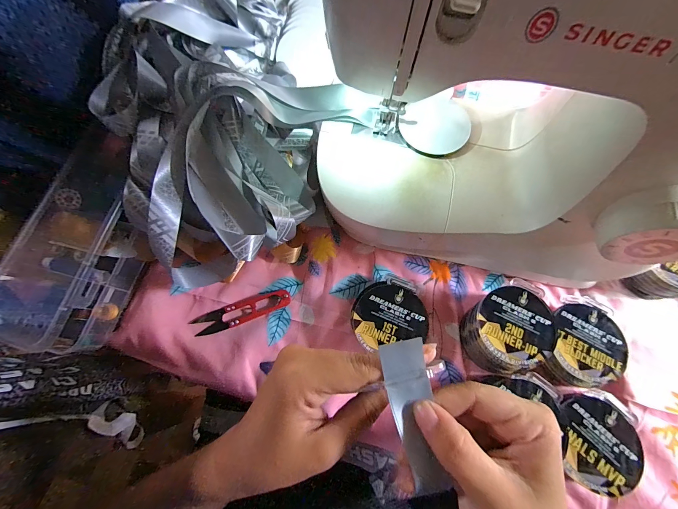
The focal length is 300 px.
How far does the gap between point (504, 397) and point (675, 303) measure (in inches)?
13.40

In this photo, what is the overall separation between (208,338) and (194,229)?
117 mm

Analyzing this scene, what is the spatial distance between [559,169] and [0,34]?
1.534 feet

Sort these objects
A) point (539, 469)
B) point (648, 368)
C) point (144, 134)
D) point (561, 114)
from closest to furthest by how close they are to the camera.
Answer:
point (539, 469)
point (561, 114)
point (144, 134)
point (648, 368)

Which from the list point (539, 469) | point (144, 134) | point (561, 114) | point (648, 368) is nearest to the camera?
point (539, 469)

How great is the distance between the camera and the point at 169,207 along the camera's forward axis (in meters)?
0.27

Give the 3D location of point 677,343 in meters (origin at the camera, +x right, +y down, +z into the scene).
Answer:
(0.375, 0.098, 0.335)

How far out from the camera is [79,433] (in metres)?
0.32

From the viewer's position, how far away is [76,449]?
32.1 centimetres

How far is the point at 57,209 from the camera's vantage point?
30.5cm

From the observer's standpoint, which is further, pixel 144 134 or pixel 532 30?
pixel 144 134

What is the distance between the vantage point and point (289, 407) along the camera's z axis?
168mm

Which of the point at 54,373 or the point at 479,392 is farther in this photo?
the point at 54,373

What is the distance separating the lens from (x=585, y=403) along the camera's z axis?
0.28m

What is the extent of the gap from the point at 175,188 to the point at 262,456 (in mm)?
229

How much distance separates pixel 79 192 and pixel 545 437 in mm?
447

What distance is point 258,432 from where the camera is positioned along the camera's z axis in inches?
6.92

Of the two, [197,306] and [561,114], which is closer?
[561,114]

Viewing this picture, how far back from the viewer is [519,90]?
424mm

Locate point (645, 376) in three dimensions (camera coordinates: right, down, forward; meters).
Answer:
(0.327, 0.130, 0.322)

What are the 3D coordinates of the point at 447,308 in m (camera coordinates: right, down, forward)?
(0.120, 0.060, 0.336)

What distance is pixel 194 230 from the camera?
0.32 m

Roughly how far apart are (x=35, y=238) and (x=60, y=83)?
15.1 centimetres
